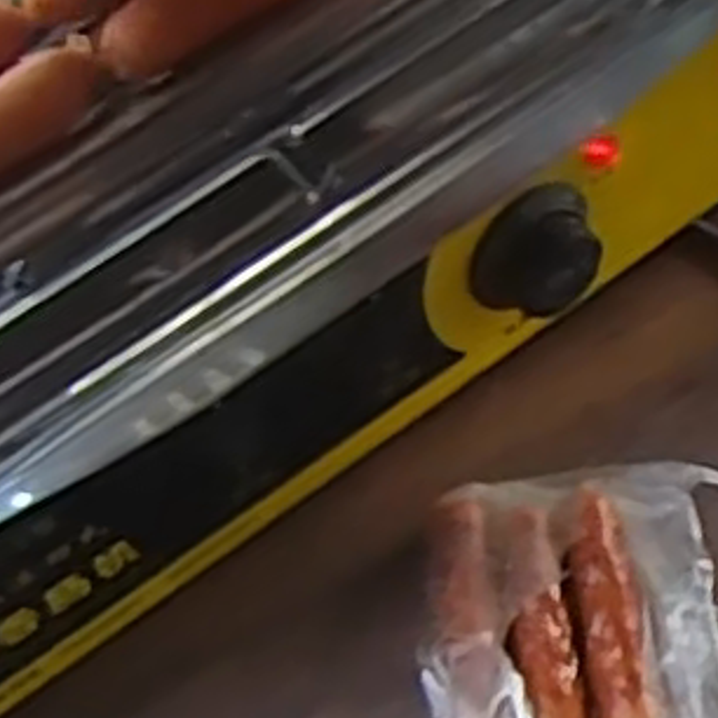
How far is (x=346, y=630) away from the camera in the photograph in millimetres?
580

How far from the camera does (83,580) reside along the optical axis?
0.539m

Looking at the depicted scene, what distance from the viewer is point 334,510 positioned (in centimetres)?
60.2

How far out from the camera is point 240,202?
54.5 cm

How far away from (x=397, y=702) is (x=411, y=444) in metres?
0.105

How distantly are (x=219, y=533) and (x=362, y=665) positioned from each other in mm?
75

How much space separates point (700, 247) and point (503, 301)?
11.7 centimetres

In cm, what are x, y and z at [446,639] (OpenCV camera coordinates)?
(3.2, 10.1, 53.1)

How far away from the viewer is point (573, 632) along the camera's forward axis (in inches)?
21.85

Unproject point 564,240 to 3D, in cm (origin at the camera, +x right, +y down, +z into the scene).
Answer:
(8.0, -4.6, 57.3)

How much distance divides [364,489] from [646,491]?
4.46 inches

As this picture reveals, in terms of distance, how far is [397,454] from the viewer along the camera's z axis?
0.604 metres

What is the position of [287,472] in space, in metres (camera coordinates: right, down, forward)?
(-0.027, 0.044, 0.572)

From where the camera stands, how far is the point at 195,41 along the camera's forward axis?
0.485 m

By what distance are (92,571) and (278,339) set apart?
11.3 centimetres

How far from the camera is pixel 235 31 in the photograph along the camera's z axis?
0.490m

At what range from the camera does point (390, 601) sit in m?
0.579
